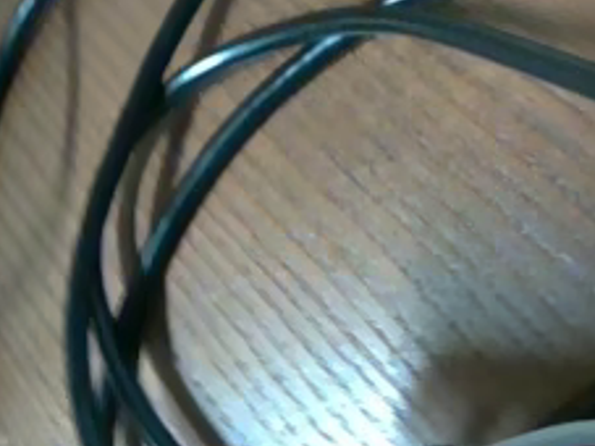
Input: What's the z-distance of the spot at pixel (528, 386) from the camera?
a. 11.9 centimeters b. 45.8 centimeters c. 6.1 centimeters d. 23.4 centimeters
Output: a.
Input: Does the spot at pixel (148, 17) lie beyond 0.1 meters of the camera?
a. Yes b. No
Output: a.
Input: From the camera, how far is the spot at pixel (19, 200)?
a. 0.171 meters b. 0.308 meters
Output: a.
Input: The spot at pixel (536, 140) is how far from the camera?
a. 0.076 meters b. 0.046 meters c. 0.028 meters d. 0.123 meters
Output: d.
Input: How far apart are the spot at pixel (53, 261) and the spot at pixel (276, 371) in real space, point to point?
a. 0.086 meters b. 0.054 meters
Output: b.
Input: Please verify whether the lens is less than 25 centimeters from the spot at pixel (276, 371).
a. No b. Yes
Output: b.
